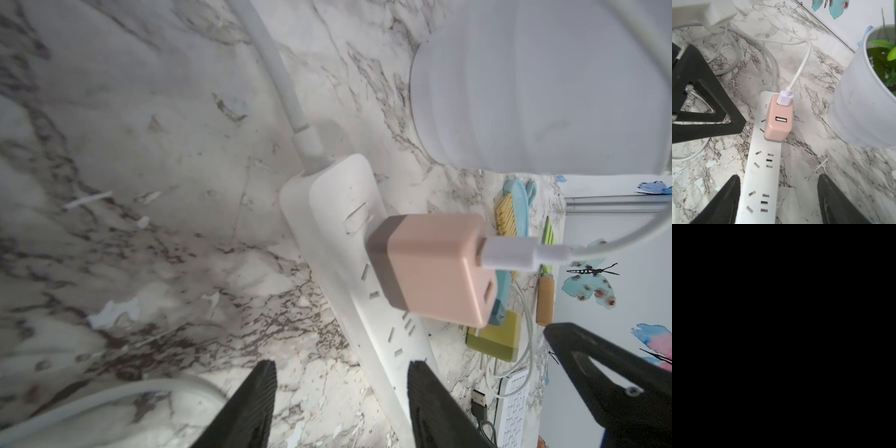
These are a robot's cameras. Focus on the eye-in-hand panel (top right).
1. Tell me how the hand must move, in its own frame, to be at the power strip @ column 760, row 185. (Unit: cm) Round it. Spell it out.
Left two centimetres, down five centimetres, forward three centimetres
